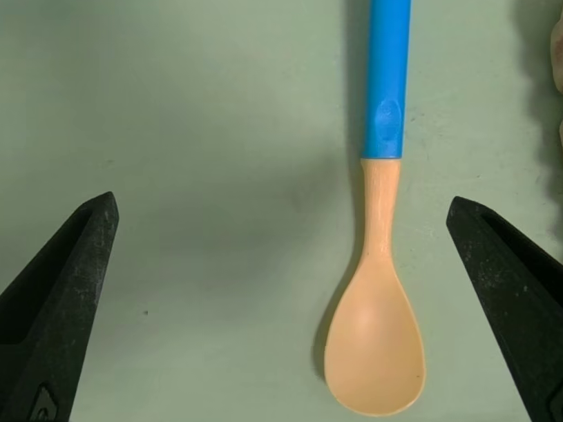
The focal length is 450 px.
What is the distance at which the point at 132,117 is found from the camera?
17.8 cm

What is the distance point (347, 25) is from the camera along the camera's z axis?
0.584 ft

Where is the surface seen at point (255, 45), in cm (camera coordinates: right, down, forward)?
(-1.1, -6.5, 17.7)

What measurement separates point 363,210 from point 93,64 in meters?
0.124

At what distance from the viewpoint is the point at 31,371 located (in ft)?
0.222

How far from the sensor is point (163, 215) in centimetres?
18.2

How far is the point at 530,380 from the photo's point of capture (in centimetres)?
9.1

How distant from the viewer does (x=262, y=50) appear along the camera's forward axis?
6.99 inches

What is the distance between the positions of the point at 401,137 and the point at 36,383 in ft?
0.469

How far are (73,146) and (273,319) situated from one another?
11.0 cm

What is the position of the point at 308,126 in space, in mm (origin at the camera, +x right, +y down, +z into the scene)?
(10, -34, 181)

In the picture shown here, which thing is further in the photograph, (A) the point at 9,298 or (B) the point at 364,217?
(B) the point at 364,217

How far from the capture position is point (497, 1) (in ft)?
0.587

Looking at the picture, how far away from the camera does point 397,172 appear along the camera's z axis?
0.567 feet

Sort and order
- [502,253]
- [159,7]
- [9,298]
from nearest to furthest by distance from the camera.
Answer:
[9,298], [502,253], [159,7]

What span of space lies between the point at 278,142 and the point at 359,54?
0.047 meters

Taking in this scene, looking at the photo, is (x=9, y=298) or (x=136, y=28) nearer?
(x=9, y=298)

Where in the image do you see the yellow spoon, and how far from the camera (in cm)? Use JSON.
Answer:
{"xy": [378, 274], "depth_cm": 18.2}
